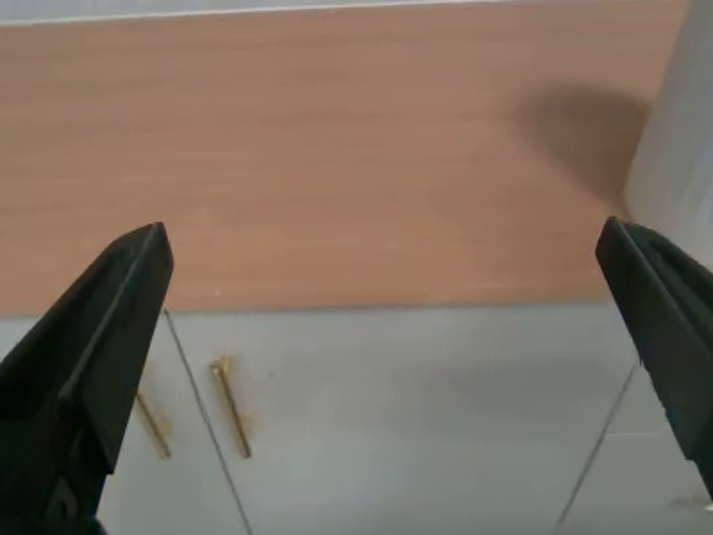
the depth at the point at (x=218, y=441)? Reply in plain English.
The distance from the camera to the point at (x=218, y=441) is 56.8 cm.

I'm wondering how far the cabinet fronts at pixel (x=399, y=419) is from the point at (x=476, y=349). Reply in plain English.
distance from the point at (x=476, y=349) to the cabinet fronts at pixel (x=399, y=419) is roughly 12.3 cm

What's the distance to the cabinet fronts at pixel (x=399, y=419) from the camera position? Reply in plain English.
The distance between the camera and the cabinet fronts at pixel (x=399, y=419) comes out to 53.6 cm.

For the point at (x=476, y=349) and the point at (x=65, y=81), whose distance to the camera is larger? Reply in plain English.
Measured from the camera, the farther of the point at (x=476, y=349) and the point at (x=65, y=81) is the point at (x=65, y=81).

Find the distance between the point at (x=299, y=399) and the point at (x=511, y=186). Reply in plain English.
The Euclidean distance from the point at (x=299, y=399) to the point at (x=511, y=186) measures 25.6 cm.

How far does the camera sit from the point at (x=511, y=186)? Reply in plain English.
In this image, the depth of the point at (x=511, y=186) is roughly 48.5 cm.

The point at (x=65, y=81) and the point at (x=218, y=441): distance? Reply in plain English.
The distance separating the point at (x=65, y=81) and the point at (x=218, y=441) is roughly 45.7 cm.

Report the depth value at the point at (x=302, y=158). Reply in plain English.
The camera is separated from the point at (x=302, y=158) by 52.9 cm.

